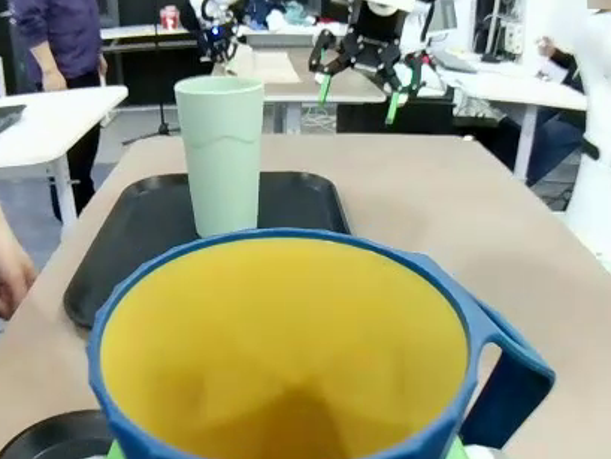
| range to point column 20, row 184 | 287 cm |
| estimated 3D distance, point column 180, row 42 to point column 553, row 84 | 289 cm |
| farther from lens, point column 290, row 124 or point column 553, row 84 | Point column 553, row 84 |
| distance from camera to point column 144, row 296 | 11 cm |
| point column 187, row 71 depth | 431 cm |
